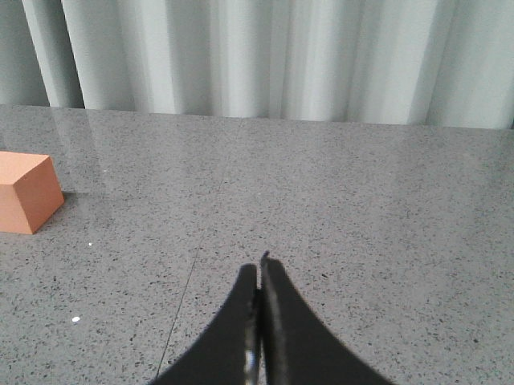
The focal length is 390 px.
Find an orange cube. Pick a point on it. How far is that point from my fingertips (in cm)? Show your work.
Where the fingertips would meet: pixel (264, 291), depth: about 11.7 cm
Orange cube: pixel (30, 194), depth: about 40.0 cm
Ahead = object depth - fingertip depth = 40.0 - 11.7 = 28.3 cm
Right of the fingertips: about -22.7 cm
Down from the fingertips: about -2.1 cm
Distance = sqrt(ahead^2 + right^2 + down^2) = sqrt(28.3^2 + (-22.7)^2 + (-2.1)^2) = 36.3 cm
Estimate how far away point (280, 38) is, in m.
0.621
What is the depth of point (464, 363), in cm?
29.2
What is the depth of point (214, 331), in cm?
7.8
